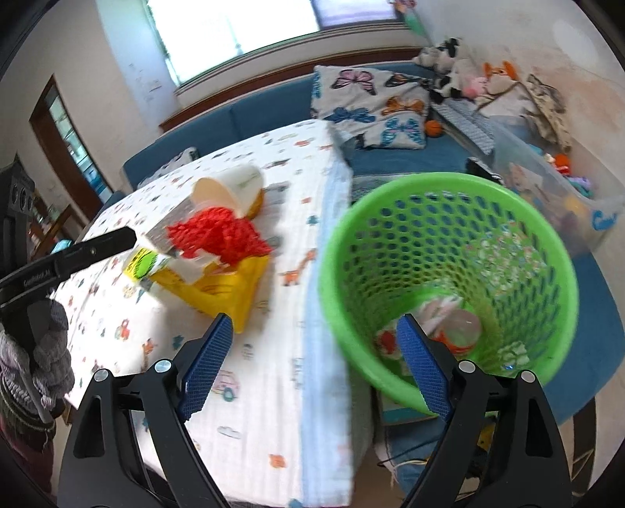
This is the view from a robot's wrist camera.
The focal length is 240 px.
What's the depth of point (293, 68) in this frame, in millimetres? Answer: Approximately 1197 mm
Point (492, 125) is how far from the camera, in millimetres? Answer: Approximately 480 mm
Estimate the distance from the camera to point (437, 168). Give it in millimetres. Answer: Approximately 791 mm
What's the z-distance of point (368, 446) from the camera, in millimetres? Answer: Approximately 166 mm
Is point (214, 181) more distant from the camera than 400 mm? Reply YES or NO. Answer: NO
What's the distance to point (174, 323) from the camera position, in millimetres? Answer: Approximately 235 mm
Depth to point (345, 201), please. Give it in millimetres. Answer: Approximately 299 mm
How far from point (492, 125) is point (345, 201), in millimetres? Answer: Approximately 591 mm
